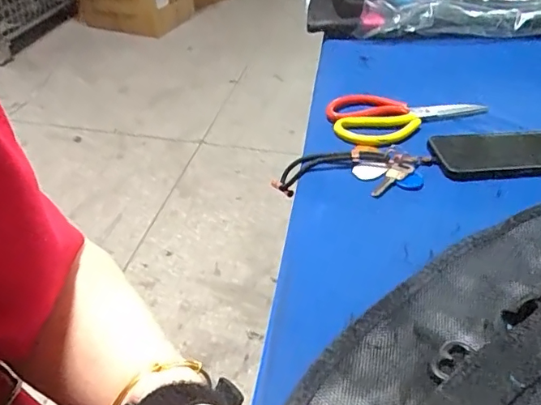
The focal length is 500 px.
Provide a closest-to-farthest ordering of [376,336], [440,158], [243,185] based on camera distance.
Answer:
1. [376,336]
2. [440,158]
3. [243,185]

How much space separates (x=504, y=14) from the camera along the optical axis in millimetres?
869

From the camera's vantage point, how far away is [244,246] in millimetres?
1564

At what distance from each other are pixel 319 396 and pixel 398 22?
0.705 m

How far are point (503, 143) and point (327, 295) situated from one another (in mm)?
319

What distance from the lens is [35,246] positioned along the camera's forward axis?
0.941ft

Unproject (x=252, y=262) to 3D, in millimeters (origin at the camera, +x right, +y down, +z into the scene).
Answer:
(-53, 182, 1494)

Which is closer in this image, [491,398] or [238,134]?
[491,398]

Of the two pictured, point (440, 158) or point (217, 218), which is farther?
point (217, 218)

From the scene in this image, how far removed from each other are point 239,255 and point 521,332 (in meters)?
1.200

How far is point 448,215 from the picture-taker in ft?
1.602

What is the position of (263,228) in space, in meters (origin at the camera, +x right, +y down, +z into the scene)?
(-0.024, 0.085, 1.645)

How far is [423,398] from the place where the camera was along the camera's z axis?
322 mm

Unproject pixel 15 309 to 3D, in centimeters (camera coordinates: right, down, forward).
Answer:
(-15.1, 6.3, 29.6)

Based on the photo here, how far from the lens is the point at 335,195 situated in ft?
1.714

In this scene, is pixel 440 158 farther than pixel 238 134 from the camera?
No

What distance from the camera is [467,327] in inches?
14.69

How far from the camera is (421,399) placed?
1.058ft

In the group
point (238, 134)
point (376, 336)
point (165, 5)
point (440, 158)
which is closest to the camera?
point (376, 336)

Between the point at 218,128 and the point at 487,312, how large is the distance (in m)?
1.806

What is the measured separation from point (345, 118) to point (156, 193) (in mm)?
1278

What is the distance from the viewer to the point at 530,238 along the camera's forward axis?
443mm

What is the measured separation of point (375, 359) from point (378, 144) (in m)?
0.300
